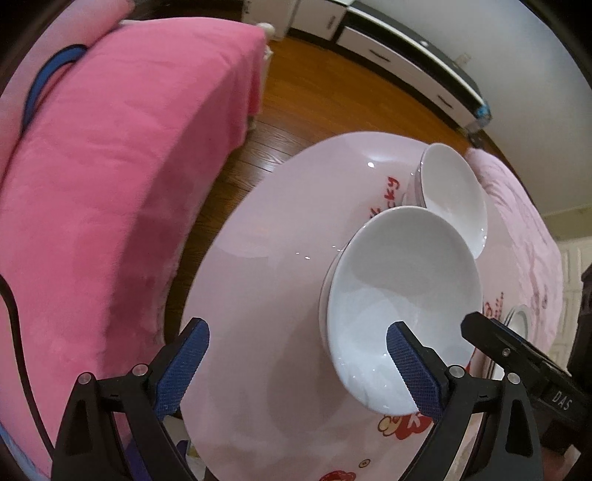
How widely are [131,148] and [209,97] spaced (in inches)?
6.08

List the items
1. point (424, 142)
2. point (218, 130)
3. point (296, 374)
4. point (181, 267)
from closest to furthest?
point (296, 374) < point (218, 130) < point (181, 267) < point (424, 142)

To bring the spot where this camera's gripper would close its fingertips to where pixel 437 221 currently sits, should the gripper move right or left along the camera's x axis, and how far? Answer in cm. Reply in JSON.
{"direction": "right", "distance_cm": 9.0}

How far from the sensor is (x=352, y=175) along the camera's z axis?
188 millimetres

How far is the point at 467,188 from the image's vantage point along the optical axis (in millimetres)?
183

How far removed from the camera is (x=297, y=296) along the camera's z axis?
173 millimetres

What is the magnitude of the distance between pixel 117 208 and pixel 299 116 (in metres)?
0.894

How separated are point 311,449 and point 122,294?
33.3 centimetres

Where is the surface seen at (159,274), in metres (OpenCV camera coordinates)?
(-0.278, 0.034, 0.411)

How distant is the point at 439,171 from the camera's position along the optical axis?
174 mm

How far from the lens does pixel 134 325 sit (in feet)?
1.100

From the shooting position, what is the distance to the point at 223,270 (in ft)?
0.506

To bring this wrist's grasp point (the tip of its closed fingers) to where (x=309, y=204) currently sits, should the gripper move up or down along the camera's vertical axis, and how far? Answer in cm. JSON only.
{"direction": "up", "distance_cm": 7.6}

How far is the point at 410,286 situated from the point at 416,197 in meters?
0.071

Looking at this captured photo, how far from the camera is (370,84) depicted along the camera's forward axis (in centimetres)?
102.3

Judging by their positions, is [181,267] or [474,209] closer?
[474,209]

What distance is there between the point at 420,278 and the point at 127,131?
427 millimetres

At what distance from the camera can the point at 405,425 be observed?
20.4cm

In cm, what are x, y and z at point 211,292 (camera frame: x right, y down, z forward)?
(-5.9, 2.4, 15.1)

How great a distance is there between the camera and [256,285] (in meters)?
0.162

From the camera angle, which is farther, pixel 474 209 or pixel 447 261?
pixel 474 209

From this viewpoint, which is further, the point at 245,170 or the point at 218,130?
the point at 245,170

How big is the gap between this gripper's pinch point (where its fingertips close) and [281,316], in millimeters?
43

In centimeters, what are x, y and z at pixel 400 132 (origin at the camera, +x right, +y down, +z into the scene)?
(58.0, -69.1, 103.6)

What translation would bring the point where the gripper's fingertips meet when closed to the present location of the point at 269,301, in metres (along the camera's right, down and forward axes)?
(-0.019, -0.003, 0.036)

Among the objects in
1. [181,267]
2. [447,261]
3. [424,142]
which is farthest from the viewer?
[424,142]

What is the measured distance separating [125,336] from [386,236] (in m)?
0.415
